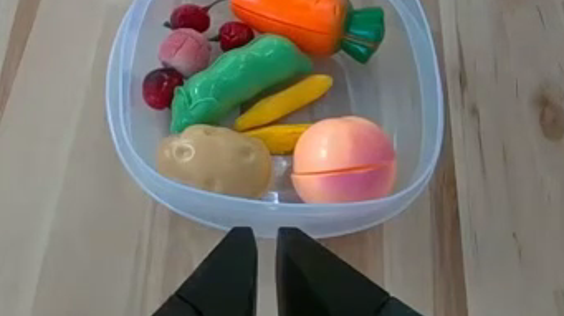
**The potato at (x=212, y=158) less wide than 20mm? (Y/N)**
N.

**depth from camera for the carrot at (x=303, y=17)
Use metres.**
I'd say 0.305m.

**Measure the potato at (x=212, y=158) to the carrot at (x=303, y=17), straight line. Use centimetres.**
About 10.1cm apart.

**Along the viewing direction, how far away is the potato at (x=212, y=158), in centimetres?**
It's about 27.1cm away.

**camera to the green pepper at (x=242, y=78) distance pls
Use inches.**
It's roughly 11.6in from the lens.

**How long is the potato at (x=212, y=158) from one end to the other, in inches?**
Approximately 2.4in.

